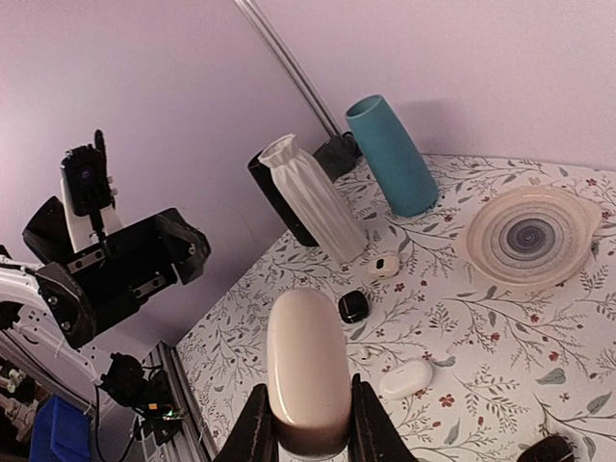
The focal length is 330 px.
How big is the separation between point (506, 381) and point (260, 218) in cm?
68.9

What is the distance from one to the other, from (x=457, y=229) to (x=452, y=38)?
314 millimetres

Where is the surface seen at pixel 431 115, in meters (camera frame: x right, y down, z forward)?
(0.247, -0.227, 0.604)

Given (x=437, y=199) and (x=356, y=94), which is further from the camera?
(x=356, y=94)

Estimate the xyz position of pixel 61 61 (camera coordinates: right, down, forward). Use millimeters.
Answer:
(-549, -372, 517)

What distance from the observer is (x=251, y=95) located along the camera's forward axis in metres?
0.77

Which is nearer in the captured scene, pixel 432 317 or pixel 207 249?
pixel 207 249

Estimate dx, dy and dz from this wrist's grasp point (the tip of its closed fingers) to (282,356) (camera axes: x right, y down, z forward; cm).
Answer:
(-0.8, -1.9, -1.3)

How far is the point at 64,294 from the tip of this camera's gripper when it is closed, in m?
0.17

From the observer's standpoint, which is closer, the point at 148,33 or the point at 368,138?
the point at 368,138

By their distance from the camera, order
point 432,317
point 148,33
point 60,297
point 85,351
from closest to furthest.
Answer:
1. point 60,297
2. point 432,317
3. point 85,351
4. point 148,33

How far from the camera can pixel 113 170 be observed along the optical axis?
0.64m

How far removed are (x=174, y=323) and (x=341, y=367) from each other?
0.81 meters

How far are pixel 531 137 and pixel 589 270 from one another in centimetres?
26.4

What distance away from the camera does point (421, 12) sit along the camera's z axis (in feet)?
1.44

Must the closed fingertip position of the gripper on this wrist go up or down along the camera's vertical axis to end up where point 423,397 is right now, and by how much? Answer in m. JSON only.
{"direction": "down", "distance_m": 0.142}

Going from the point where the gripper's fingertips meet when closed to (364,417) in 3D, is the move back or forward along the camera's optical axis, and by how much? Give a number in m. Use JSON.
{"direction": "back", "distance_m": 0.021}

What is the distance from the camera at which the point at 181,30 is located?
64.4 centimetres

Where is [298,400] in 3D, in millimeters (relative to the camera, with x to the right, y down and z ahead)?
(-2, 42, 72)

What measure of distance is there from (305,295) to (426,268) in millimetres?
419

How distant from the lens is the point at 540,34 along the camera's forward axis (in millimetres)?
319

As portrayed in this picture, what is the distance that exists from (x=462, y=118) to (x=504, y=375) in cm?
45.8

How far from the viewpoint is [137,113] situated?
64.0 centimetres

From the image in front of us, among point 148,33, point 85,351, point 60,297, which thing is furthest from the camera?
point 148,33

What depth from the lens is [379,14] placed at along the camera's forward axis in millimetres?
500

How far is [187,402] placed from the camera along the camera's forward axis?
0.54m

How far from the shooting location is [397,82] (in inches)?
23.69
